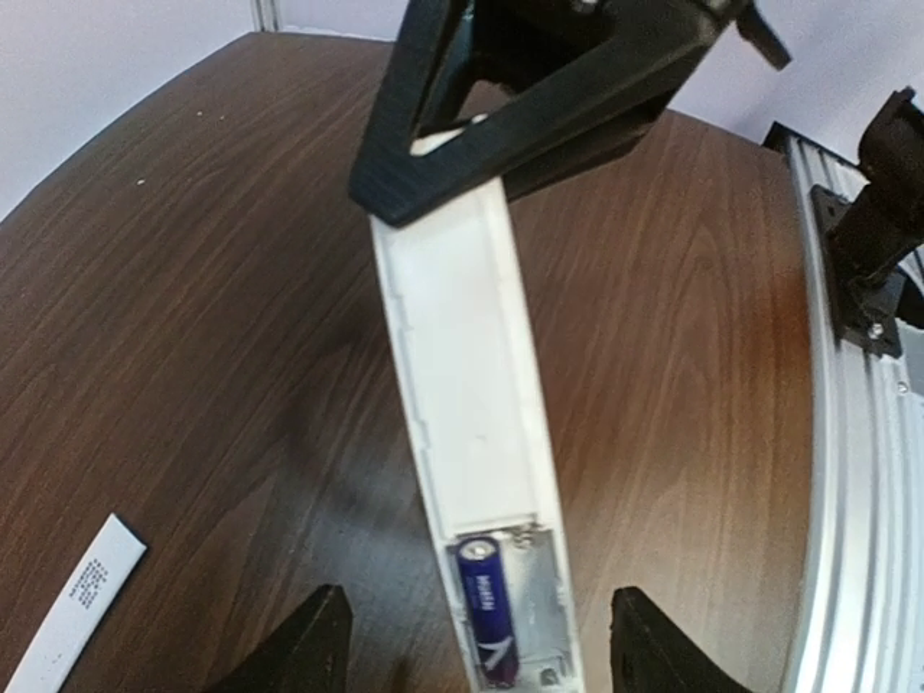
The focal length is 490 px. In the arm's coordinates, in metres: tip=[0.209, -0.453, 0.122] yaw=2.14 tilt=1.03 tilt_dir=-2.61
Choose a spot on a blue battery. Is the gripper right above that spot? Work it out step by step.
Blue battery: at (480, 552)
Spot straight below the gripper: (476, 617)
Gap right in the image ≈ 0.001 m
Gap up in the image ≈ 0.014 m
Image right, in the arm's axes = (cos(yaw), sin(yaw)) = (cos(2.14), sin(2.14)) = (-0.539, 0.842)
Image up, in the arm's axes = (-sin(yaw), cos(yaw)) = (-0.842, -0.539)
Move = gap right × image right + gap up × image up = 0.001 × (-0.539, 0.842) + 0.014 × (-0.842, -0.539) = (-0.012, -0.007) m
New position = tip + move = (0.209, -0.453) + (-0.012, -0.007) = (0.197, -0.460) m
Length of the move = √((-0.012)² + (-0.007)²) = 0.014 m
Lined up (within 0.02 m)? 0.014 < 0.02, so yes
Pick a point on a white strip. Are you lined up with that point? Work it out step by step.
White strip: at (101, 573)
Spot straight below the gripper: (476, 617)
Gap right in the image ≈ -0.176 m
Gap up in the image ≈ 0.003 m
Image right, in the arm's axes = (cos(yaw), sin(yaw)) = (cos(2.14), sin(2.14)) = (-0.539, 0.842)
Image up, in the arm's axes = (-sin(yaw), cos(yaw)) = (-0.842, -0.539)
Move = gap right × image right + gap up × image up = -0.176 × (-0.539, 0.842) + 0.003 × (-0.842, -0.539) = (0.092, -0.150) m
New position = tip + move = (0.209, -0.453) + (0.092, -0.150) = (0.301, -0.603) m
Length of the move = √(0.092² + (-0.150)²) = 0.176 m
Lined up (within 0.02 m)? 0.176 ≥ 0.02, so no
